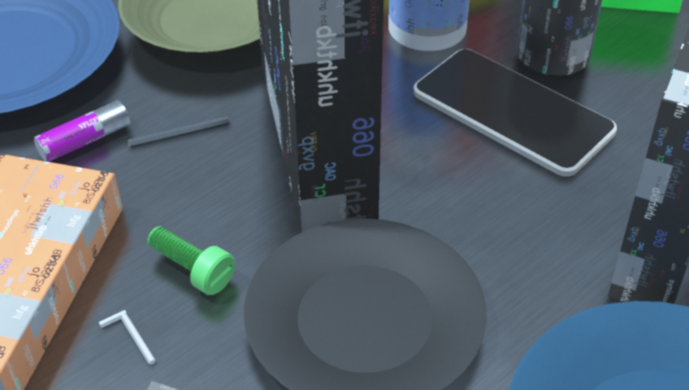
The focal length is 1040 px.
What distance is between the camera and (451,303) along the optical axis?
0.67 metres

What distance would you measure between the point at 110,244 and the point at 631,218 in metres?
0.35

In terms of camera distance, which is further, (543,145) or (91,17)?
(91,17)

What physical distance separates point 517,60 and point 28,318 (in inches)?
17.68

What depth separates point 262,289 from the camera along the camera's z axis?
67.5 cm

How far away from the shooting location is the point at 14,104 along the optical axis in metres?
0.80

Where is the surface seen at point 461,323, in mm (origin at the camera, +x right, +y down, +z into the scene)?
(74, 82, 656)

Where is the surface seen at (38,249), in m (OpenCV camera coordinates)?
(-0.198, 0.035, 0.670)

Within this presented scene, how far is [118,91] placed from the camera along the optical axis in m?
0.84

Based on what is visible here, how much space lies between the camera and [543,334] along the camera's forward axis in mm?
638

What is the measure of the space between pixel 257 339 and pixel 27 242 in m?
0.17

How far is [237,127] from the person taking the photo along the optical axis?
806mm

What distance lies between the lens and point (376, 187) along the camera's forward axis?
0.70m

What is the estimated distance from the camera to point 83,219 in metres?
0.69

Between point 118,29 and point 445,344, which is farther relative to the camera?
point 118,29

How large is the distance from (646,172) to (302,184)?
220mm

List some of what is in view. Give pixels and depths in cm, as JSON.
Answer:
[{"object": "phone", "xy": [516, 111], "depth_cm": 80.4}]
